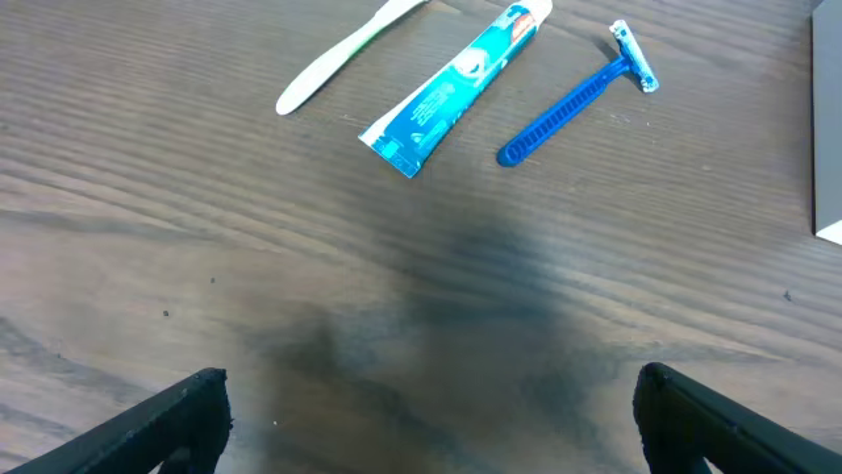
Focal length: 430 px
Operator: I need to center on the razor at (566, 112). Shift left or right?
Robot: Right.
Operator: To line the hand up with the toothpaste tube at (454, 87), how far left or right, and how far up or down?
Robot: Right 2 cm / up 5 cm.
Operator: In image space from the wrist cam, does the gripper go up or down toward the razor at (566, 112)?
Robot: Up.
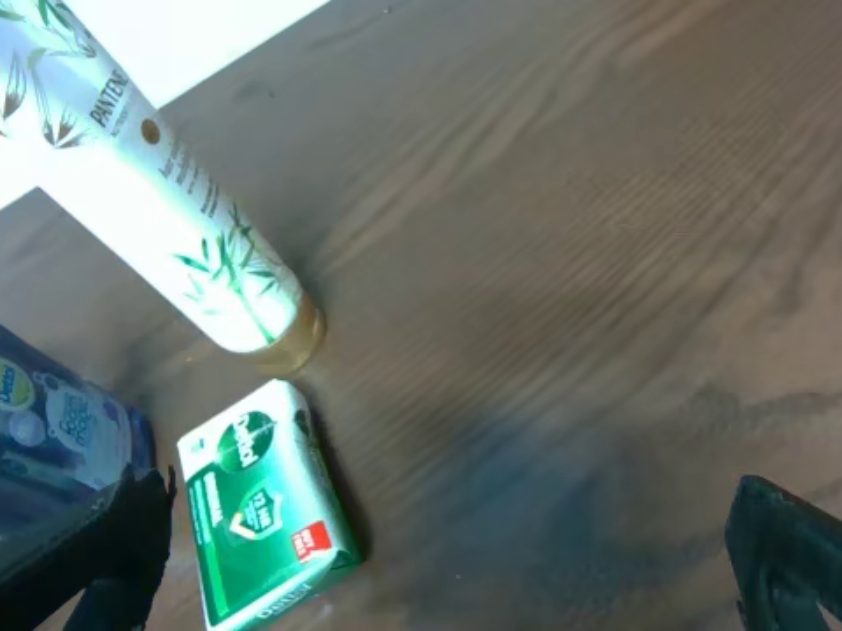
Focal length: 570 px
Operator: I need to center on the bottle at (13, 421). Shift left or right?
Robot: Left.
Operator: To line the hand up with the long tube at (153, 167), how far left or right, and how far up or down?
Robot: Left 11 cm / up 3 cm.
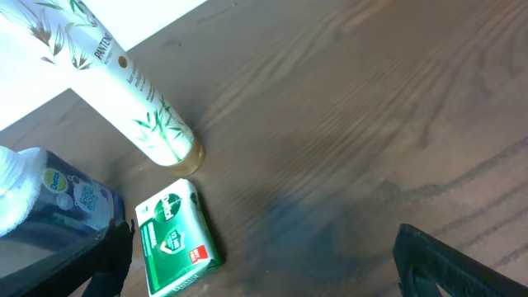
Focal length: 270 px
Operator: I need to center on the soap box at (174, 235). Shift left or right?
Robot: Left.
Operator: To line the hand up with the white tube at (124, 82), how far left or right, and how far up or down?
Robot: Left 11 cm / up 3 cm.
